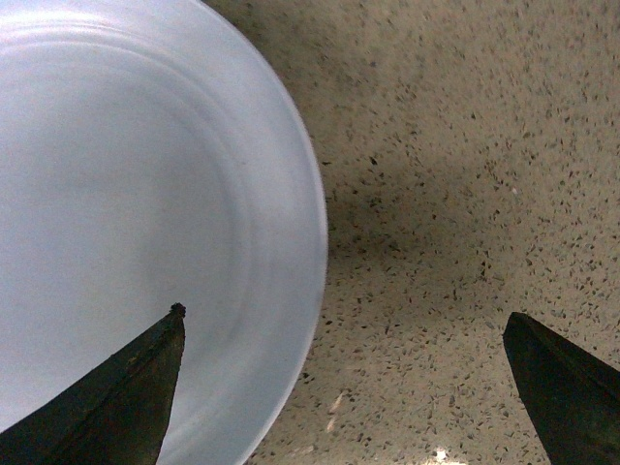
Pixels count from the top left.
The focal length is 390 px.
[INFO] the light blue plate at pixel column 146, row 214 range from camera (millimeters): 141
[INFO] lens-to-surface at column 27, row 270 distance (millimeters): 137
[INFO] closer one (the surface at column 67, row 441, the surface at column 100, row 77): surface at column 67, row 441
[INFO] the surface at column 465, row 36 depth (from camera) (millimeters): 174
